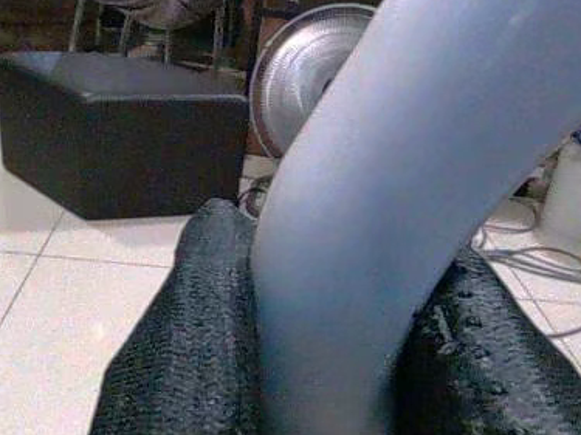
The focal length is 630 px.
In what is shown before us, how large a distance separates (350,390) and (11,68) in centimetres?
145.2

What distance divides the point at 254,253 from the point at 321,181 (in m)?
0.014

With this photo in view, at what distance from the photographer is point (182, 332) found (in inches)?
2.43

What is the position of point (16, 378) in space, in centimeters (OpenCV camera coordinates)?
(-40.5, 23.8, 91.9)

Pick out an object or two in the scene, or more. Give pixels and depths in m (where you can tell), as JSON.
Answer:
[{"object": "standing fan", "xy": [299, 78], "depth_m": 1.379}, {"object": "dark ottoman", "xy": [121, 132]}]

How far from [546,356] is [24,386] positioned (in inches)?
38.23

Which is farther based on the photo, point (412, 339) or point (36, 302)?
point (36, 302)

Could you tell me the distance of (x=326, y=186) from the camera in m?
0.068

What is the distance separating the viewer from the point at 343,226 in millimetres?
66

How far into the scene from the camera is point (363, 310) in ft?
0.225

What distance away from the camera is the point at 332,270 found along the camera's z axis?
0.068 metres

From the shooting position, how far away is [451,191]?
64 mm

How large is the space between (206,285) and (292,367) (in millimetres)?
14

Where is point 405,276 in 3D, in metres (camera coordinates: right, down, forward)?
(0.012, 0.006, 0.067)

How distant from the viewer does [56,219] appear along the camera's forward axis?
1317mm

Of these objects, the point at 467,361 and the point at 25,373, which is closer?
the point at 467,361

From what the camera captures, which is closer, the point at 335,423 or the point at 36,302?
the point at 335,423

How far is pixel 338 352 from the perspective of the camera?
71mm
